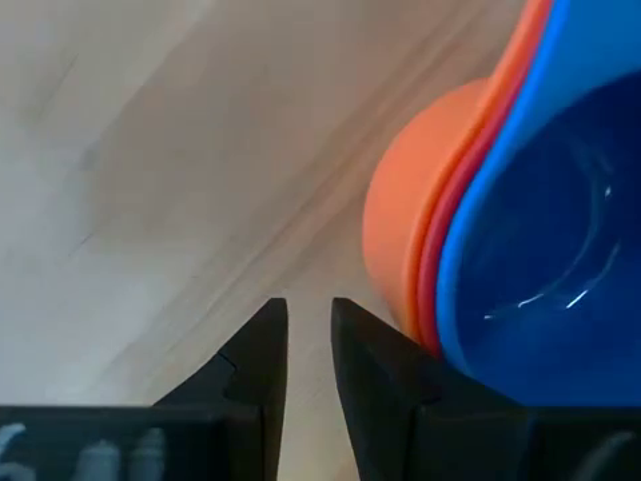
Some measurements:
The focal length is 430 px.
is the gripper right of the blue cup
Return a boolean. False
